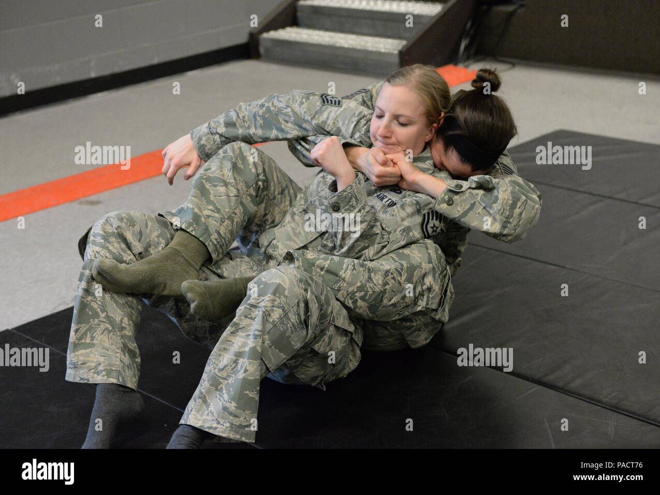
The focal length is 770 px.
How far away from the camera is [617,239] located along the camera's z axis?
3.05 m

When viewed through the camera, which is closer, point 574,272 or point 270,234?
point 270,234

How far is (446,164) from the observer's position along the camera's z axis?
2.17 m

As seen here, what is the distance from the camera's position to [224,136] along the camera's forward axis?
92.0 inches

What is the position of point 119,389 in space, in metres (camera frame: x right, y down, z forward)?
(-0.50, 0.34, 1.83)

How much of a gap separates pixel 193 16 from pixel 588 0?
3191mm

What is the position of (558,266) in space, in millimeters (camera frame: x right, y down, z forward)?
(844, 70, 2843)

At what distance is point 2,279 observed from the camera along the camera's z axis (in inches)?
117

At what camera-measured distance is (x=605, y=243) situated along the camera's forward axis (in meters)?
3.02

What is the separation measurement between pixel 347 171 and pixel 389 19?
4.97 meters

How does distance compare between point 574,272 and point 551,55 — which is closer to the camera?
point 574,272

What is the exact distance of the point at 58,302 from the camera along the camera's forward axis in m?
2.78

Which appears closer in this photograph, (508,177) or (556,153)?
(508,177)

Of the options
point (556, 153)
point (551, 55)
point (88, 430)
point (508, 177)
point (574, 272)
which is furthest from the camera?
point (551, 55)

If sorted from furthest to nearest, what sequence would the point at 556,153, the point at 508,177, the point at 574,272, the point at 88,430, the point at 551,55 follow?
the point at 551,55 → the point at 556,153 → the point at 574,272 → the point at 508,177 → the point at 88,430

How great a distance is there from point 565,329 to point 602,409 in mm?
423

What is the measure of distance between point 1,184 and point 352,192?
2782 millimetres

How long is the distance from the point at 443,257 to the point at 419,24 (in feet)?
15.9

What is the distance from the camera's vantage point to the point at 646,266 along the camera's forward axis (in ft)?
9.28

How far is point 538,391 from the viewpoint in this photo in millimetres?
2090

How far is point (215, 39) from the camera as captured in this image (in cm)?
659

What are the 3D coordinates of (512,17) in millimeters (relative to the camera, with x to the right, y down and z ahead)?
(1563, -1968, 6577)

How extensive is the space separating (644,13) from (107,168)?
4.24 metres
